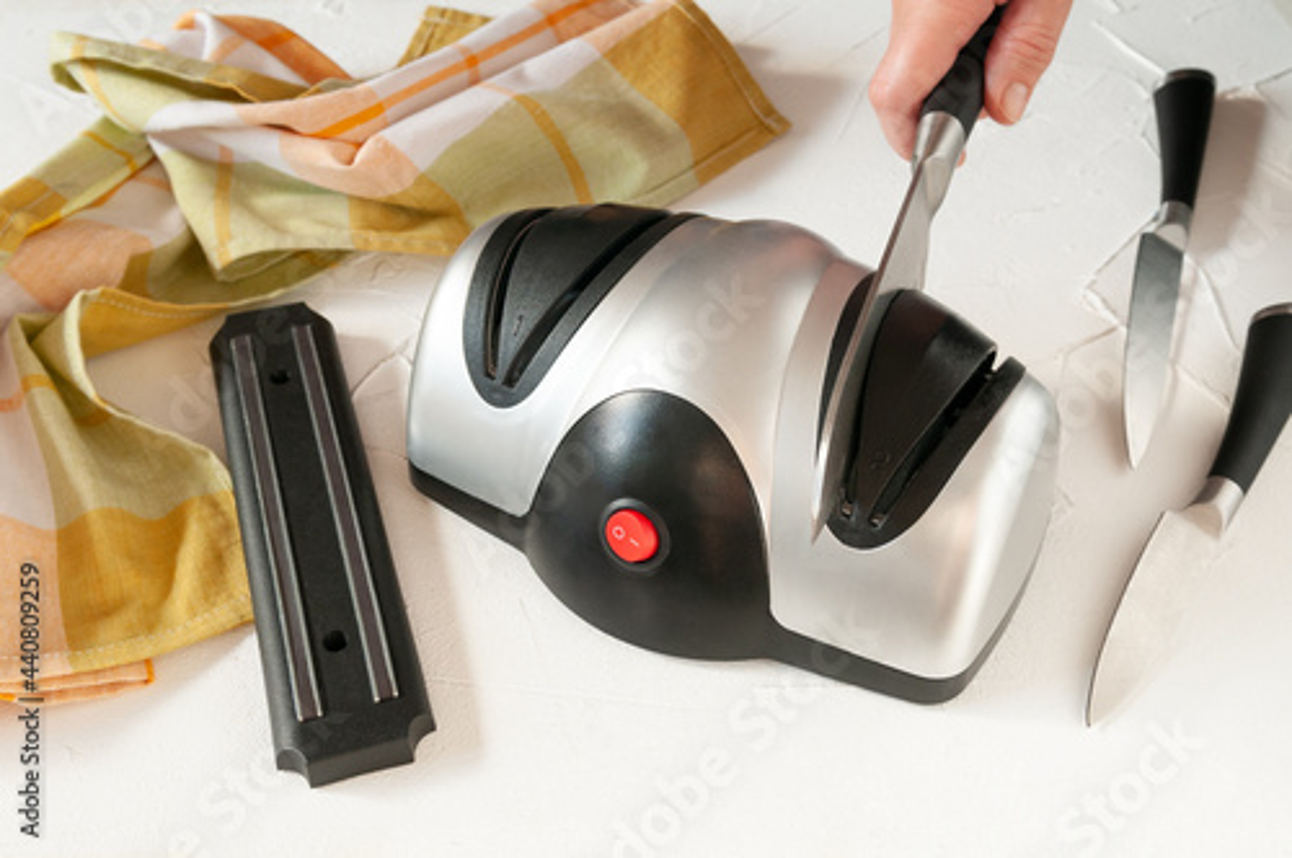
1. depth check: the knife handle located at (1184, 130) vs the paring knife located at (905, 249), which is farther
The knife handle
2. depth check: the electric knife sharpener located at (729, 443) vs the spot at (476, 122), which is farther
The spot at (476, 122)
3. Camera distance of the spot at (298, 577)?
Approx. 78.7cm
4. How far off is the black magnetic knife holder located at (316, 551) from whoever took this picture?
Approx. 79.5cm
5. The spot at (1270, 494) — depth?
Approx. 81.9cm
